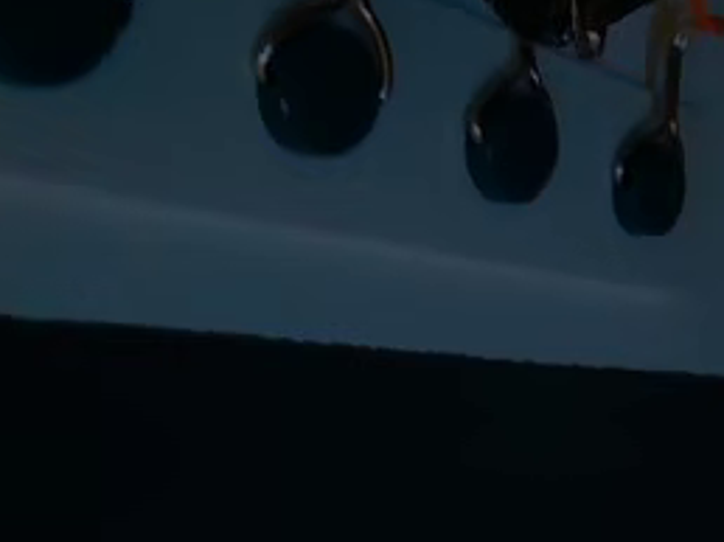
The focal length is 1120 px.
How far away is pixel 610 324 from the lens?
20.4 cm

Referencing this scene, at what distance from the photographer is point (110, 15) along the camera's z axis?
0.128 m

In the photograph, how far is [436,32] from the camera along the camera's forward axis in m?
0.161

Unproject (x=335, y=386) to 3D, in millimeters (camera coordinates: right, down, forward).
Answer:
(-4, 17, 166)

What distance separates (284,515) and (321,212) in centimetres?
4.4

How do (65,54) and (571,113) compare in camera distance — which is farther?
(571,113)

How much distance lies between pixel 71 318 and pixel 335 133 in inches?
1.68

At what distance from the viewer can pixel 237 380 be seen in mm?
155

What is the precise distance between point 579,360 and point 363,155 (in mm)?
66

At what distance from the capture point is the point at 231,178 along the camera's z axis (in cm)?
14.6

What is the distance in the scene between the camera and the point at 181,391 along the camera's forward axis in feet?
0.491

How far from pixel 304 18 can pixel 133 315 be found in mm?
44

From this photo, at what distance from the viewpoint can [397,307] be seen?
0.558 feet

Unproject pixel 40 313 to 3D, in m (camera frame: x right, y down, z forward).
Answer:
(-0.037, 0.005, 0.135)

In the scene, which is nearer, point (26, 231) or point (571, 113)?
point (26, 231)

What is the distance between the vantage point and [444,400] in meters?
0.182

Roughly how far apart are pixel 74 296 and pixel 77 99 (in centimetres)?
2.4

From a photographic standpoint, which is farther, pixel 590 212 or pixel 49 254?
pixel 590 212

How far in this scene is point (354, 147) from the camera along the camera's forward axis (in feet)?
0.514

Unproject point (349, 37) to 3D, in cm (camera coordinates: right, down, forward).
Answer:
(-0.2, -3.2, 15.1)

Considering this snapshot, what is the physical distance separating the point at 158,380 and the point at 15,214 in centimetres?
3.0
